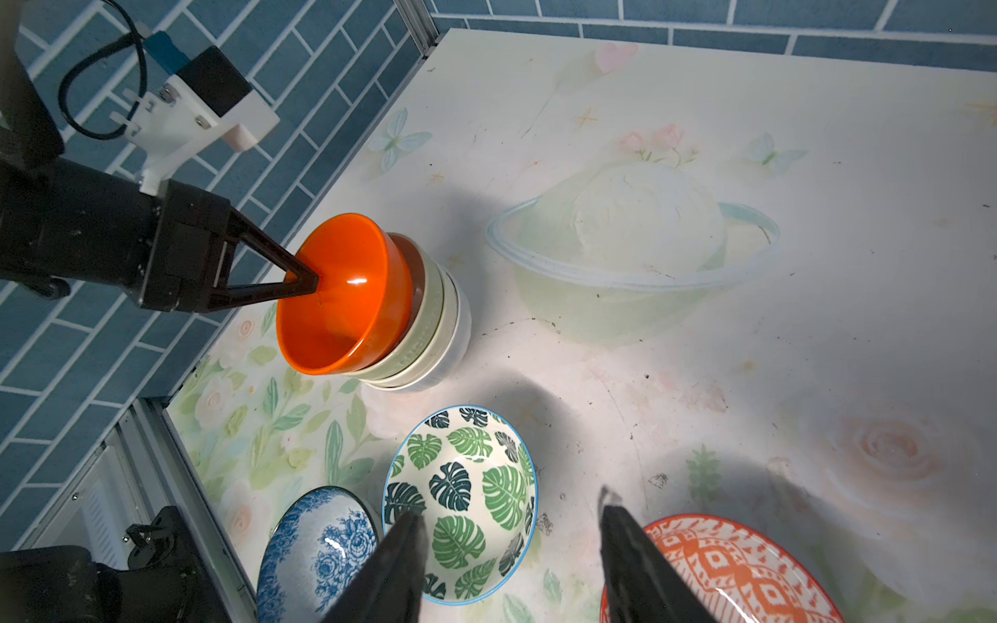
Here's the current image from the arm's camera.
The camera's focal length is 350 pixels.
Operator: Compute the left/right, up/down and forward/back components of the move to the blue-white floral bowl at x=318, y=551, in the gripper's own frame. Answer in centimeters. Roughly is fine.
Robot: 17 cm left, 22 cm down, 13 cm forward.
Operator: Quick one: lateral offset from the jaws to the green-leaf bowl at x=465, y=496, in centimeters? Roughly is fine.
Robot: 3 cm left.
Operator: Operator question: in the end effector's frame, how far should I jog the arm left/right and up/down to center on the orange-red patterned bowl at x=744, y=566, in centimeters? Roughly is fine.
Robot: 15 cm right, 13 cm down.
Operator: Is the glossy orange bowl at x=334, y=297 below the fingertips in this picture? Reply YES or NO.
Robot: NO.
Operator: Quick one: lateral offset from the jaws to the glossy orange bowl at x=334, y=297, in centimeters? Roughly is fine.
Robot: 15 cm left.
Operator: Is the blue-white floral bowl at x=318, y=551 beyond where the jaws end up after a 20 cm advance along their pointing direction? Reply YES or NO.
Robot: NO.
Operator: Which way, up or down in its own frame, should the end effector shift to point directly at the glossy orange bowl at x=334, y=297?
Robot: Down.
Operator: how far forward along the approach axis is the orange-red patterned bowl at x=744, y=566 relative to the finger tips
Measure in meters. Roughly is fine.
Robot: About 0.07 m.
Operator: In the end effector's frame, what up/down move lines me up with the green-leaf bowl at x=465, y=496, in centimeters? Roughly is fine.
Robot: 17 cm down.
